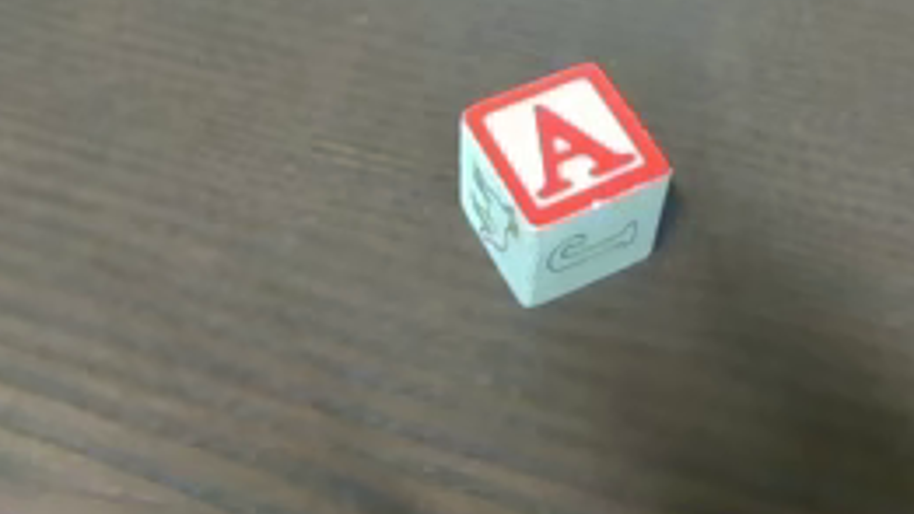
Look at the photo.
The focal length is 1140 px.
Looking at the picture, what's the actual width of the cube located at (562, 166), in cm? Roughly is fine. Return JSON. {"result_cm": 4}
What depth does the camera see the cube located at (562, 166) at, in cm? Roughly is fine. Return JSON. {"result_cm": 21}
